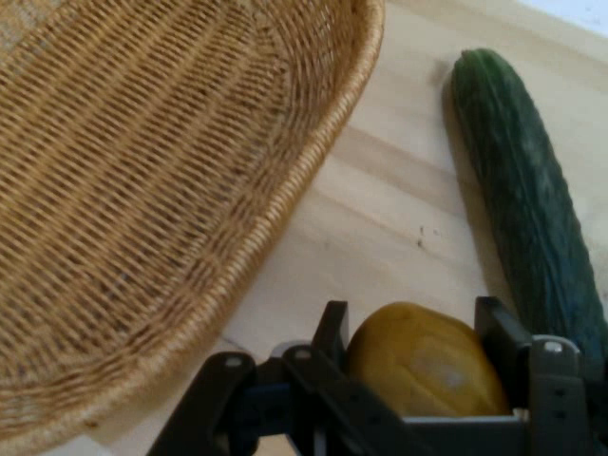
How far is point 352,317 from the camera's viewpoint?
29.1 cm

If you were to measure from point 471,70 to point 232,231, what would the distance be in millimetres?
160

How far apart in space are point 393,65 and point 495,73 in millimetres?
68

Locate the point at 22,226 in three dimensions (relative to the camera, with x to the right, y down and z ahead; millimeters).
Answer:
(-147, 0, 303)

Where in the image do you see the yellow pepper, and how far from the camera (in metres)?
(426,360), 0.149 metres

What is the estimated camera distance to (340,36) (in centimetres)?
32.6

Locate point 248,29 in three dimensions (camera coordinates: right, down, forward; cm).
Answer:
(-3.5, -12.3, 36.0)

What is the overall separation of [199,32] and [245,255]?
192 millimetres

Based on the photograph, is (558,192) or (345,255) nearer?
(558,192)

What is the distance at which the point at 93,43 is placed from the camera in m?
0.355

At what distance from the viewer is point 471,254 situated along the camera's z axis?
305 millimetres

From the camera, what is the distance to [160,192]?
31.2 cm

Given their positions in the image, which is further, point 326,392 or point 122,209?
point 122,209

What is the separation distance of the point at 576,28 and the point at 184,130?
0.834 feet

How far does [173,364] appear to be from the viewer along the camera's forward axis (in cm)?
21.8

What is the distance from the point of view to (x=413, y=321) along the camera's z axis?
0.537 feet

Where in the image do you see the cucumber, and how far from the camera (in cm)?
[527, 190], 28.1 cm

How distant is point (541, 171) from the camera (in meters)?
0.283

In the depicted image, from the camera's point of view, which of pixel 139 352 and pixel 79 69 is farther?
pixel 79 69
